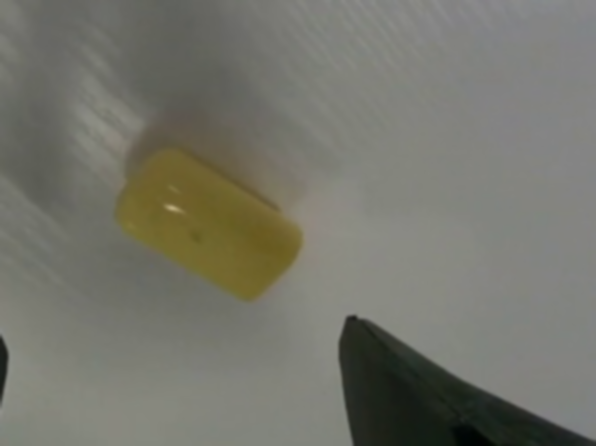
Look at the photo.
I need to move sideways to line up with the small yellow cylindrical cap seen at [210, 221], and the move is 0.9 centimetres right.
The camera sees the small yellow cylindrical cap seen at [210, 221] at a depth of 15.4 centimetres.
